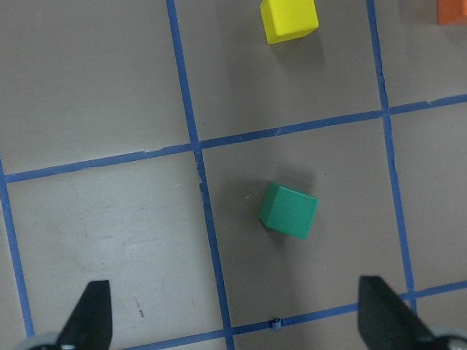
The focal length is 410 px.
Question: Quick check: the green cube wider than 3.1 inches? Reply YES or NO.
Answer: NO

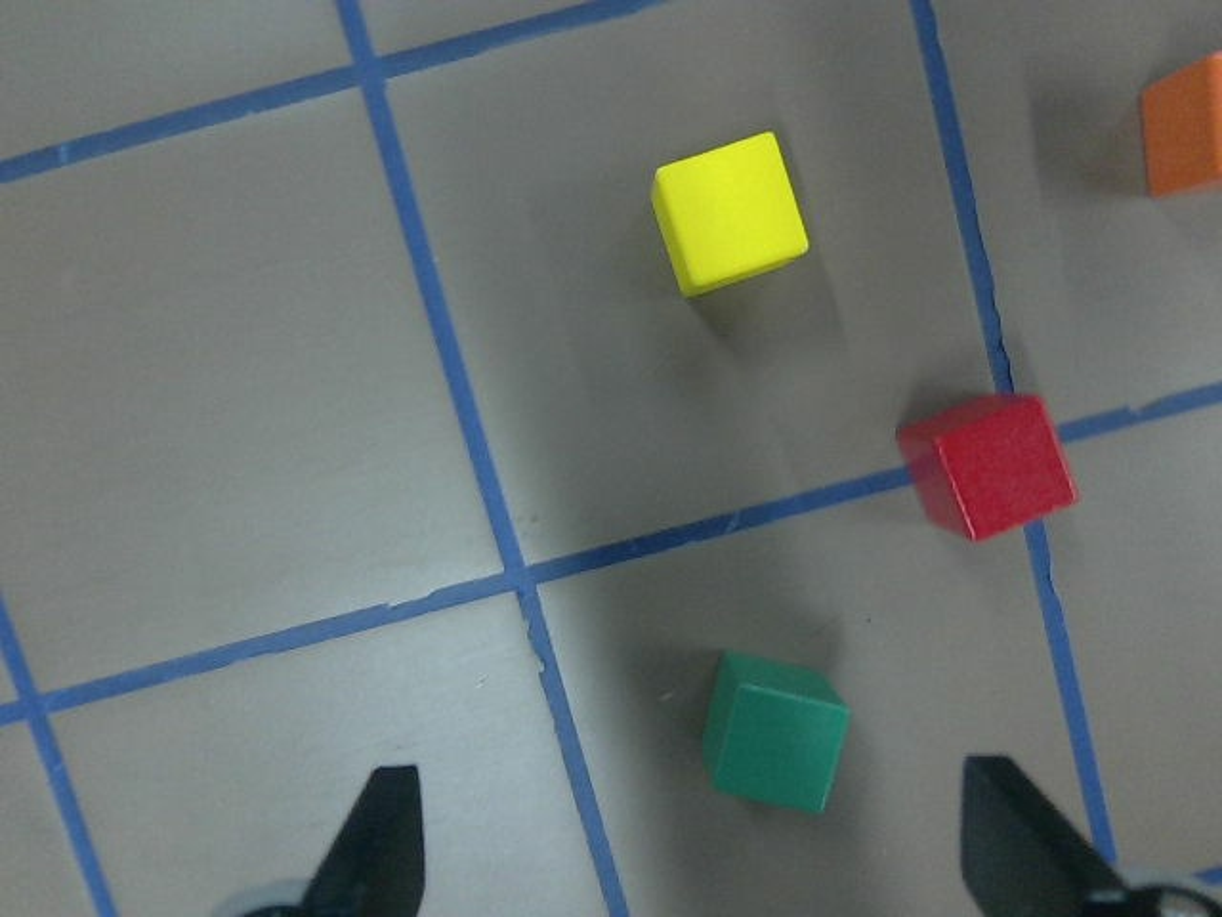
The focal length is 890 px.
Question: Quick check: the red block wider than 5 inches? Reply YES or NO.
Answer: NO

